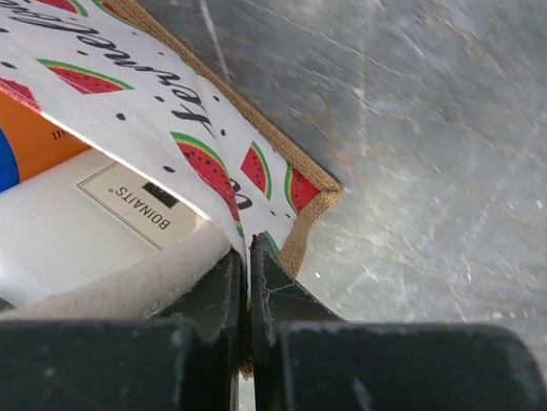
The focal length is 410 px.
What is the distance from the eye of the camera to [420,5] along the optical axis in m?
0.189

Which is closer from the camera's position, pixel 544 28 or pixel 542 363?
pixel 544 28

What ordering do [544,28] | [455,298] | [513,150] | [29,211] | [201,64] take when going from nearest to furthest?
[29,211] < [544,28] < [513,150] < [201,64] < [455,298]

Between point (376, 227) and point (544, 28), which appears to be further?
point (376, 227)

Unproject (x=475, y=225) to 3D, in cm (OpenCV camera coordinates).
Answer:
(11.1, 1.1, 22.9)

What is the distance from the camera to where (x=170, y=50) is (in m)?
0.225

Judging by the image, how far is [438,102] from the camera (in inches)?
8.11

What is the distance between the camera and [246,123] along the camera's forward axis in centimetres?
22.9

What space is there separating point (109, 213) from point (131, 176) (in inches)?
0.97

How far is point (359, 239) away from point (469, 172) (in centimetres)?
7.4

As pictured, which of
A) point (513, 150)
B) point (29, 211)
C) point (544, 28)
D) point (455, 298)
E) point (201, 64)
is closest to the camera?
point (29, 211)

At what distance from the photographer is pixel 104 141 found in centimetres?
12.3

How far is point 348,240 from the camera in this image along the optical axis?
260 millimetres

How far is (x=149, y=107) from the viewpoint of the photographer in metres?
0.157

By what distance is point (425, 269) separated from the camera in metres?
0.252

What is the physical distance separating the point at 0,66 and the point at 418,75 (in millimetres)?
179

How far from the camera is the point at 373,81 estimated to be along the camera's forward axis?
0.693 feet

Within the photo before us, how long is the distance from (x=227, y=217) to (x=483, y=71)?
0.146 meters

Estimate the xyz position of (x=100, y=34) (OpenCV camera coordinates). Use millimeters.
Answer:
(-83, -81, 188)

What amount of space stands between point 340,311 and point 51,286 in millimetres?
211

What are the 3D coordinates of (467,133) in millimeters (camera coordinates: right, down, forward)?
(97, -36, 208)

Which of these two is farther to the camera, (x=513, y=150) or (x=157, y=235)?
(x=513, y=150)

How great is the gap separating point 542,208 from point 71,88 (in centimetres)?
22.5
